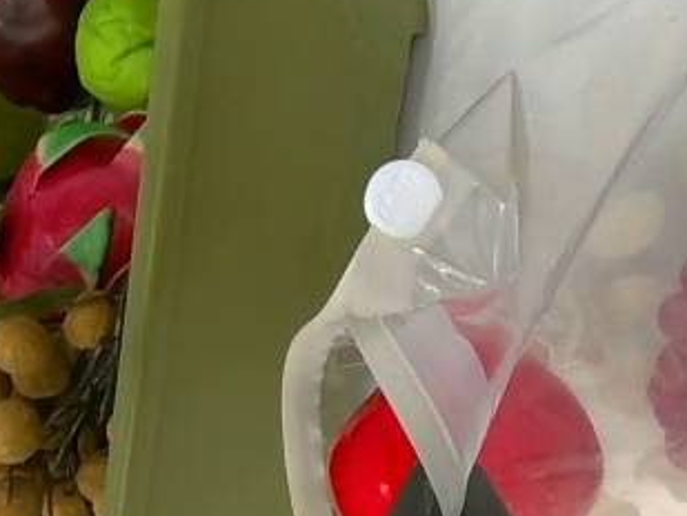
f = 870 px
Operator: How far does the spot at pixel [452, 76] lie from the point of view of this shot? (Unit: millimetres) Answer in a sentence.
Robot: The spot at pixel [452, 76] appears at a camera distance of 401 millimetres.
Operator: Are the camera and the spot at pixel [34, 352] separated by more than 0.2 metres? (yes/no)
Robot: Yes.
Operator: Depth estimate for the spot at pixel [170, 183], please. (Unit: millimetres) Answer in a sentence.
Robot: The z-distance from the camera to the spot at pixel [170, 183] is 277 millimetres.
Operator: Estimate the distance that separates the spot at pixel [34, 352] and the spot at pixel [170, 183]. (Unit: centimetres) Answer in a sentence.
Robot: The actual distance between the spot at pixel [34, 352] and the spot at pixel [170, 183] is close to 12.0 centimetres.
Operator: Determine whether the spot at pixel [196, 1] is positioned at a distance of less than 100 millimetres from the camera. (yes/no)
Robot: No.
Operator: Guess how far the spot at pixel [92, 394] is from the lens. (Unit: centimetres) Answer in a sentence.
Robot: The spot at pixel [92, 394] lies at roughly 37.4 centimetres from the camera.
